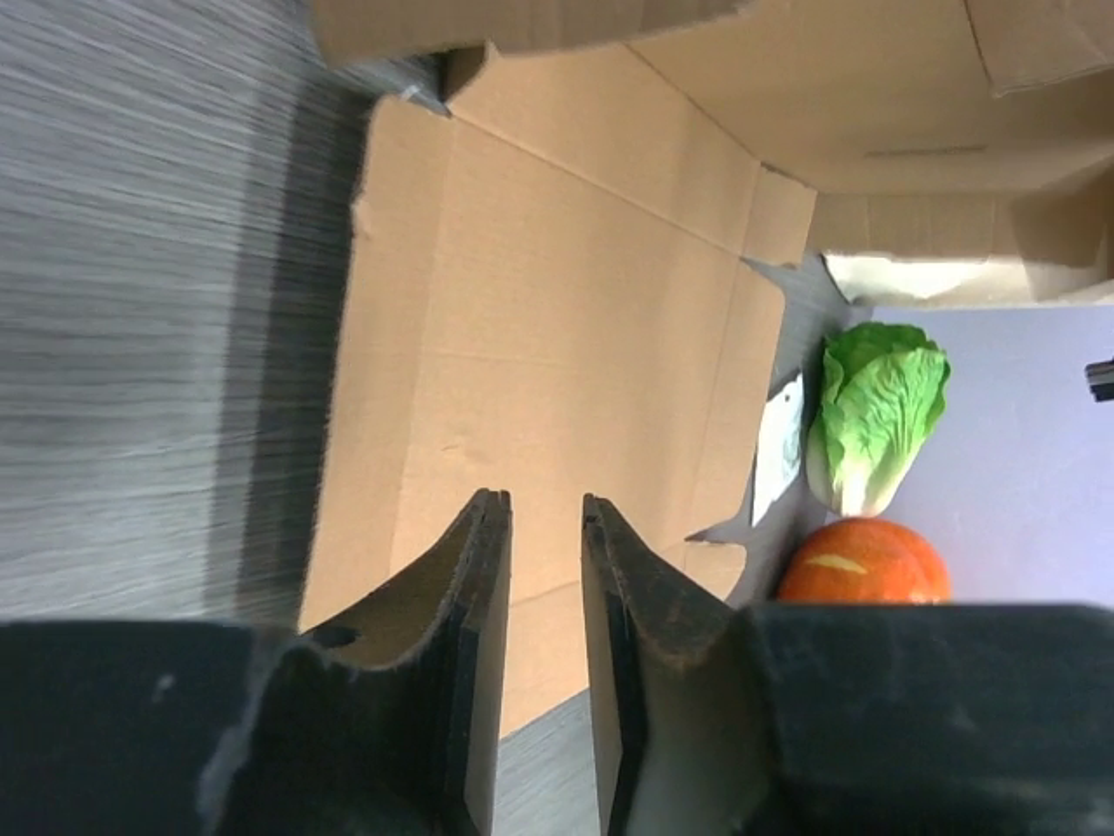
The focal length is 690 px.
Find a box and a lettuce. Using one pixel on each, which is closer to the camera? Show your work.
Box: at (563, 321), depth ≈ 28.8 cm
Lettuce: at (888, 373), depth ≈ 55.6 cm
Compare the depths: 28.8 < 55.6
Closer: box
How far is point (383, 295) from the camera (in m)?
0.209
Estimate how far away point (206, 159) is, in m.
0.160
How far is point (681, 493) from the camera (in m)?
0.423
